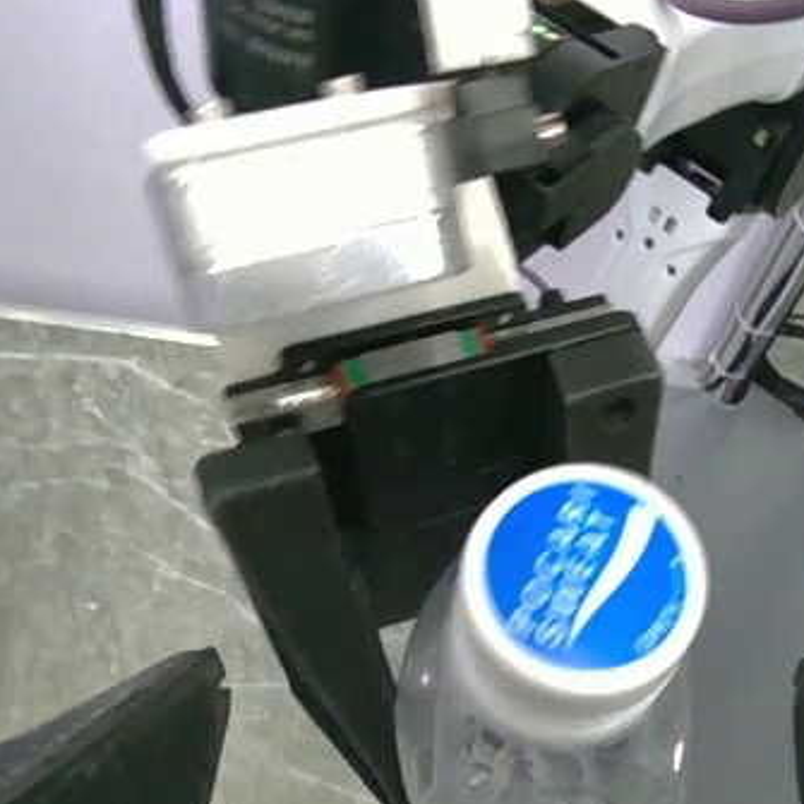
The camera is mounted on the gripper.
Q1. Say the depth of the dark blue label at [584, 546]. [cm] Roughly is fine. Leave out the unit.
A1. 12

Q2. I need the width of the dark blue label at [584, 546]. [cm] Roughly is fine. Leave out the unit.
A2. 2

